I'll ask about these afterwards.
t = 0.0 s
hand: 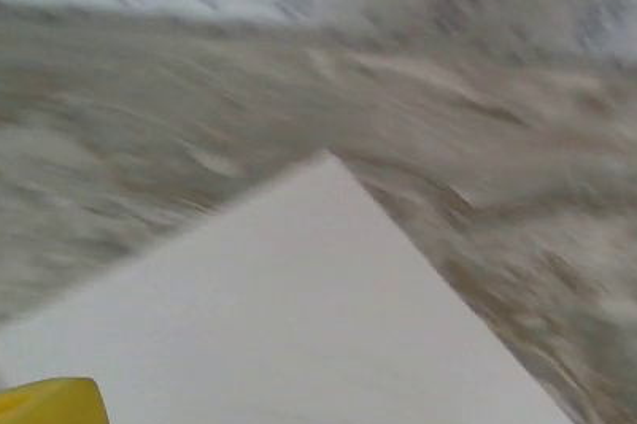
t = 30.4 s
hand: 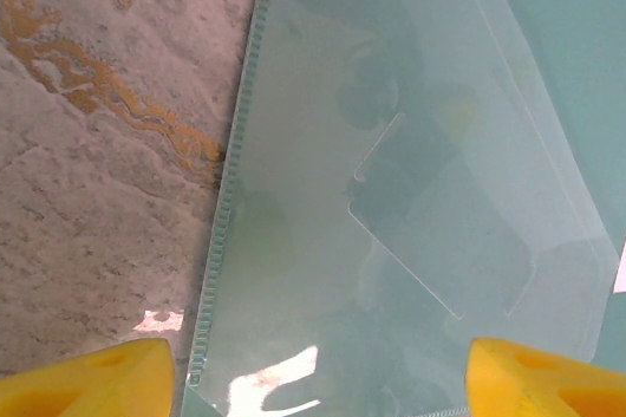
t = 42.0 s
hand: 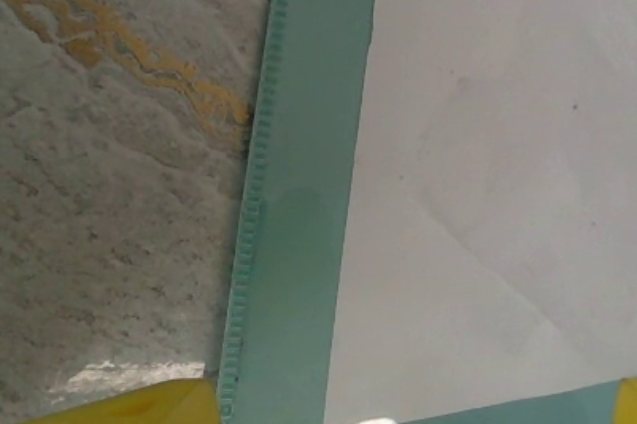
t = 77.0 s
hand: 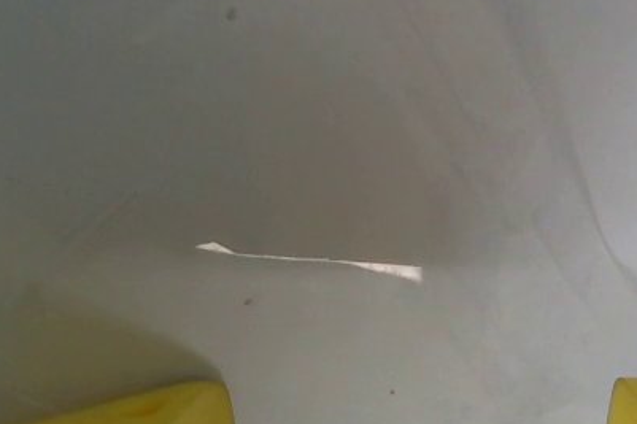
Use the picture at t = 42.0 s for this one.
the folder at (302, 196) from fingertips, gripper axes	Left 22 mm, up 16 mm and forward 40 mm
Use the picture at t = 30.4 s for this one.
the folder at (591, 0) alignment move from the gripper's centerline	Right 92 mm and up 62 mm
